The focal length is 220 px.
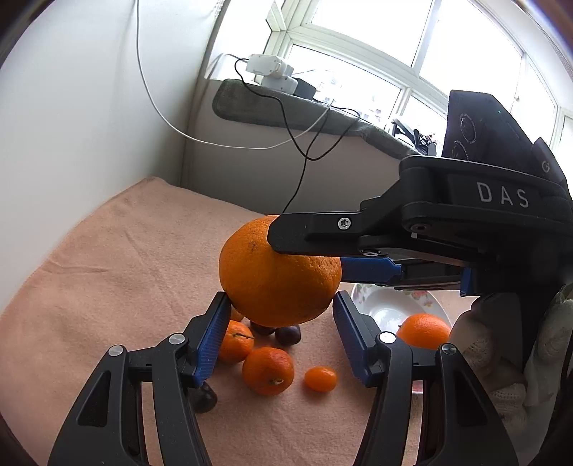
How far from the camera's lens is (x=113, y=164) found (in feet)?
0.762

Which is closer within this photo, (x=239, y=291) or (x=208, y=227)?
(x=239, y=291)

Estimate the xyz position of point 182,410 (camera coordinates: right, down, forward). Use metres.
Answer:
(-0.028, 0.048, 0.042)

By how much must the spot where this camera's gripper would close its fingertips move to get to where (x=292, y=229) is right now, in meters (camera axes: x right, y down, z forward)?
(0.005, -0.038, -0.033)

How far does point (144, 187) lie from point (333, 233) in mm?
345

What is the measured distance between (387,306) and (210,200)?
0.311m

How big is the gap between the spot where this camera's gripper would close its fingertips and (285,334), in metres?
0.076

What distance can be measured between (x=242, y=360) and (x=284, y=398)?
0.050 metres

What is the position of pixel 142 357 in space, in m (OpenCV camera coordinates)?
(-0.055, 0.047, 0.064)

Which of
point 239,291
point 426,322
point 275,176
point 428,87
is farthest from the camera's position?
point 428,87

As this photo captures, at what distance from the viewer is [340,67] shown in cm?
89.1

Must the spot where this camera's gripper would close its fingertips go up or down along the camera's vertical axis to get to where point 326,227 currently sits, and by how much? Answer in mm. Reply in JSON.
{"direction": "up", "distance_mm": 39}

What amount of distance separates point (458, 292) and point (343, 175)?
0.372 m

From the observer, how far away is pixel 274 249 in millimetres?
101

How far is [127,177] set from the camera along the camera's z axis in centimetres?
27.8

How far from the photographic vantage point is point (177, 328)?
0.169 metres

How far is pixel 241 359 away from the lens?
0.511ft

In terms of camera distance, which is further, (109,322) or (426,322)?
(426,322)

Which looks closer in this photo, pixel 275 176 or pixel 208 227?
pixel 208 227

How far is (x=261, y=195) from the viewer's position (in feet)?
1.569

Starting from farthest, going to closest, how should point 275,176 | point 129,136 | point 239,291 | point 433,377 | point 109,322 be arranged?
point 275,176 > point 129,136 > point 109,322 > point 239,291 > point 433,377

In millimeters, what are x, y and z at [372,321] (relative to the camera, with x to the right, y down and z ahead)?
(41, 38, 89)

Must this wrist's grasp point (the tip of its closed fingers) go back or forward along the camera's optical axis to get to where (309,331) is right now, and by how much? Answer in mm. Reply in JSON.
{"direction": "forward", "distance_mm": 80}

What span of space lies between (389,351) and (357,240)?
1.77 inches

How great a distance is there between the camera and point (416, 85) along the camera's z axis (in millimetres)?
815

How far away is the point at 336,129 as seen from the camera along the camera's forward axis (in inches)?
15.10

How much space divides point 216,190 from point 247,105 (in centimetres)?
20.9
